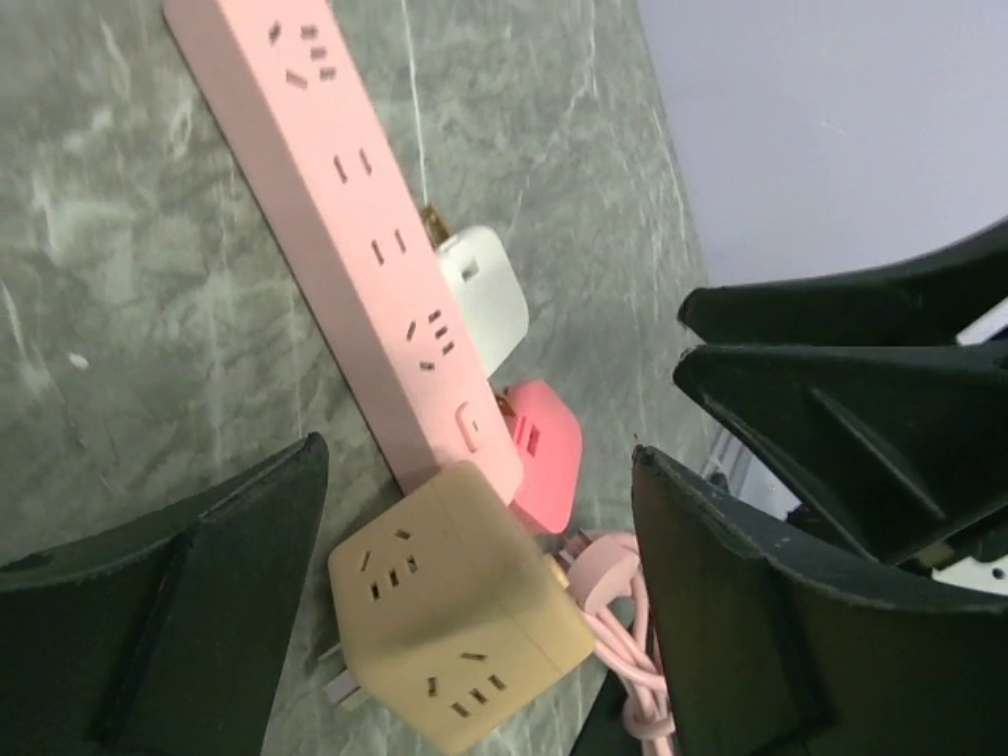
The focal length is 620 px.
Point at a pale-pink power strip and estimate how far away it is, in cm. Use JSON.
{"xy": [271, 63], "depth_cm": 17.7}
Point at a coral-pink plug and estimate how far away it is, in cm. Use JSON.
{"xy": [600, 559], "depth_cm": 28.2}
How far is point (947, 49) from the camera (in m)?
0.507
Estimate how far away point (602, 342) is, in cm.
40.2
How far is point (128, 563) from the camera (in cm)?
7.5
